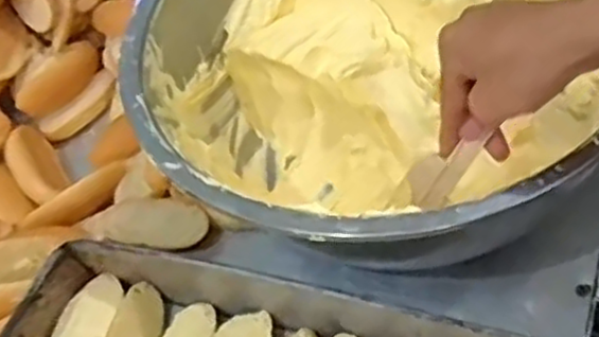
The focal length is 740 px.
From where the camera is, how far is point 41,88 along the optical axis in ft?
2.338

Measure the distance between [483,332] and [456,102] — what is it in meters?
0.139

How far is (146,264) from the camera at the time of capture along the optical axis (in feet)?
1.806

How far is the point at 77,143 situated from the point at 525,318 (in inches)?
16.76

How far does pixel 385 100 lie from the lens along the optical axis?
58.6 centimetres

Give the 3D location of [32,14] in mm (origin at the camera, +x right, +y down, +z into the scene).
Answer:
(-240, -142, 719)

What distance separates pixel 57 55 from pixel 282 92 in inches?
8.57

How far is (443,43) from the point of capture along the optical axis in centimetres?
42.2

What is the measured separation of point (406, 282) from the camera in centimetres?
54.7

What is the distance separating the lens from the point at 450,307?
0.530 meters

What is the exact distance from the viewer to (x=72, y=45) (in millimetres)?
724

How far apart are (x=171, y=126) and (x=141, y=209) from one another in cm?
9.5

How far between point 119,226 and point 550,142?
33.8cm

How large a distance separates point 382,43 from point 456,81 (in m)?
0.213

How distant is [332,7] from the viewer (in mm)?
634

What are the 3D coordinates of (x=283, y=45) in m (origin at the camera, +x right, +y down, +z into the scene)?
(-0.012, -0.102, 0.620)

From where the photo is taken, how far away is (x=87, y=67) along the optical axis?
2.393ft

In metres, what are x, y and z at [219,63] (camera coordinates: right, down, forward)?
(-0.067, -0.093, 0.664)
